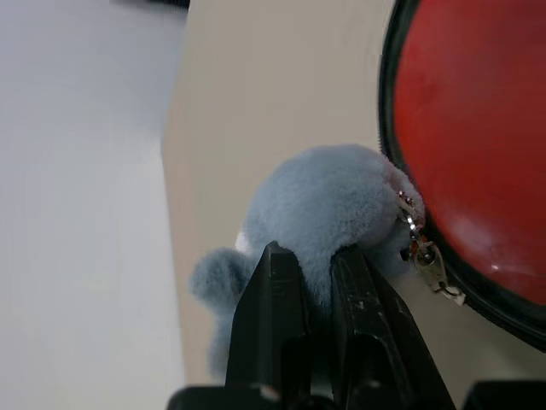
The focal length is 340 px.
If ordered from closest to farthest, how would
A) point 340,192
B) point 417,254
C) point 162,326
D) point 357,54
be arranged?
point 340,192, point 417,254, point 357,54, point 162,326

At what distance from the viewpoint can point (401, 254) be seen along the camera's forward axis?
9.8 cm

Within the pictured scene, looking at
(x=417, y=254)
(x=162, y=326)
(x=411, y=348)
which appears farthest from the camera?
(x=162, y=326)

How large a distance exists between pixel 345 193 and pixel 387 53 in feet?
0.336

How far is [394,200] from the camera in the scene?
9.4 cm

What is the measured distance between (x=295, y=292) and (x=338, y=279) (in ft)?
0.034

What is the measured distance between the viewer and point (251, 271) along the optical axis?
0.095 meters

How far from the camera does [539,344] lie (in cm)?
10.1

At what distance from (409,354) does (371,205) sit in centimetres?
3.9

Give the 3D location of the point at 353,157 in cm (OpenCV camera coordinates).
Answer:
(2.3, -1.4, 9.6)

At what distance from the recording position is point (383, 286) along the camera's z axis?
7.3cm

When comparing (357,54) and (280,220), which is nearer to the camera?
(280,220)

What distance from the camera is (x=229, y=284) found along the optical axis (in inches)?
3.64

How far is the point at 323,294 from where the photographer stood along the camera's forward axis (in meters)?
0.078

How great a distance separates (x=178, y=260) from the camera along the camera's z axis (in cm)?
63.0

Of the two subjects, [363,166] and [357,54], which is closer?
[363,166]

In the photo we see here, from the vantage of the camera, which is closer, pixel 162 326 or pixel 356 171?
pixel 356 171

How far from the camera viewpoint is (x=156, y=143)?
78.5 cm

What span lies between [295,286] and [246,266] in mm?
27

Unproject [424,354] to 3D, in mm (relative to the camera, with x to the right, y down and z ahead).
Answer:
(27, 27, 60)

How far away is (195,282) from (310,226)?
3.7cm

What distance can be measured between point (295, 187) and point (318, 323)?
35 millimetres

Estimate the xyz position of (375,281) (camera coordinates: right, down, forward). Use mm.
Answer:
(23, 16, 73)
